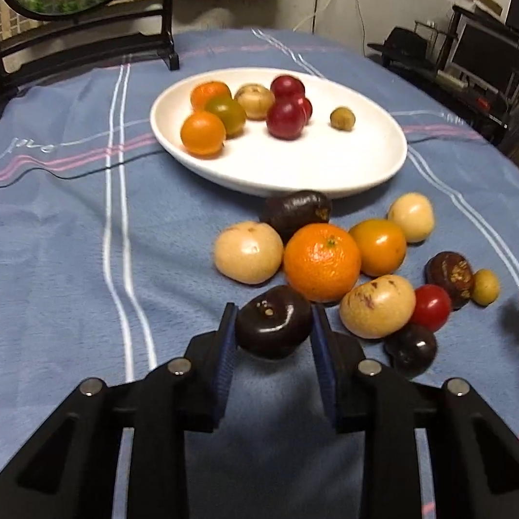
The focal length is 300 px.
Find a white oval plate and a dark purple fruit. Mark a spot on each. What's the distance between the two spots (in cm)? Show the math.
White oval plate: pixel (312, 169), depth ≈ 26.1 cm
Dark purple fruit: pixel (273, 326), depth ≈ 10.3 cm
Difference in the image plane ≈ 9.8 cm
Depth difference = 26.1 - 10.3 = 15.8 cm
Distance = √(difference in the image plane² + depth difference²) = √(9.8² + 15.8²) = 18.6 cm
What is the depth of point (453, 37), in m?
1.069
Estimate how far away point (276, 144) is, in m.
0.279
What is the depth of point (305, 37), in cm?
60.8
